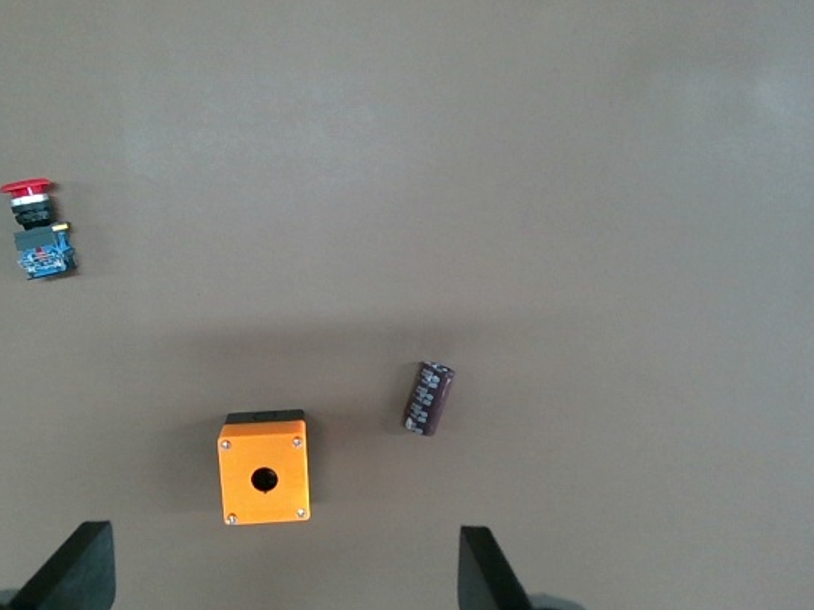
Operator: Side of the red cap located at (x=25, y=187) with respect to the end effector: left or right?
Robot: left
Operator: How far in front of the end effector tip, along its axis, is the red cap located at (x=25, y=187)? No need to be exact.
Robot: about 13 in
